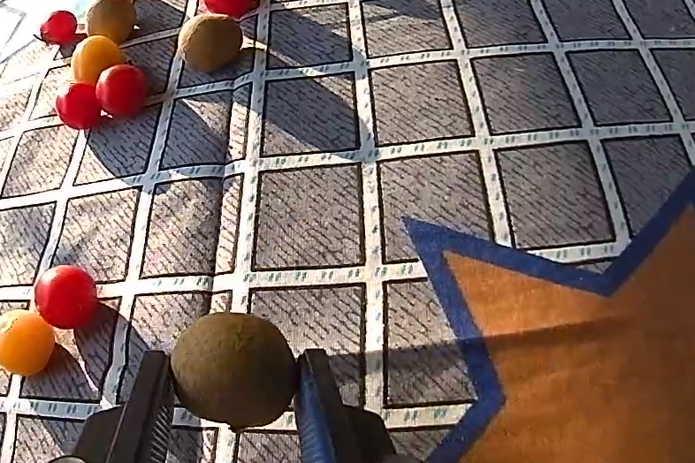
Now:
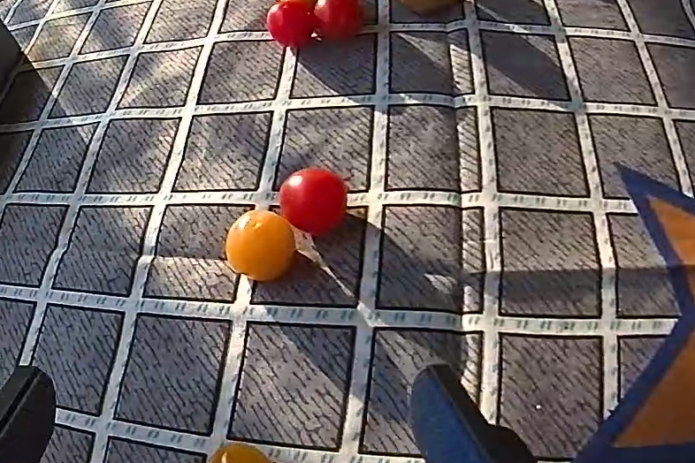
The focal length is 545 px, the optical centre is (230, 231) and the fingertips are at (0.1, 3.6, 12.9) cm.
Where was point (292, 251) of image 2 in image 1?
[51, 346]
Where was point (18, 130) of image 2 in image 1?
out of view
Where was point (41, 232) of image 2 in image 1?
out of view
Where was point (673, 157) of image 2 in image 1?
[487, 198]
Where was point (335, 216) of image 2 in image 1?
[79, 311]
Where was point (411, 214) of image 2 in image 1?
[158, 303]
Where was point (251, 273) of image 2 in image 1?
[16, 369]
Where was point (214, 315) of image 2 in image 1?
out of view
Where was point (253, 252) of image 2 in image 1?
[12, 350]
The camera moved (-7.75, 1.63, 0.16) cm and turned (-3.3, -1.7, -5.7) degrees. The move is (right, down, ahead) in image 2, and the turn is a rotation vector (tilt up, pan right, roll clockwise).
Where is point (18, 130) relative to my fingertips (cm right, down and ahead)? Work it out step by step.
In image 1: out of view, so can't triangulate
Depth: about 25.2 cm
Right of the camera: about -10.5 cm
Down from the camera: about -5.0 cm
Offset = (right, down, depth) - fingertips = (-10.5, -5.0, 25.2) - (0.1, 3.6, 12.9) = (-10.6, -8.6, 12.3) cm
Between the fingers? no
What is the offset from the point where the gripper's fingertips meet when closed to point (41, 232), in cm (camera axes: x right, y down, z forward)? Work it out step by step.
In image 1: out of view, so can't triangulate
Depth: about 21.3 cm
Right of the camera: about -7.7 cm
Down from the camera: about 0.0 cm
Offset = (right, down, depth) - fingertips = (-7.7, 0.0, 21.3) - (0.1, 3.6, 12.9) = (-7.8, -3.6, 8.4) cm
Between the fingers? no
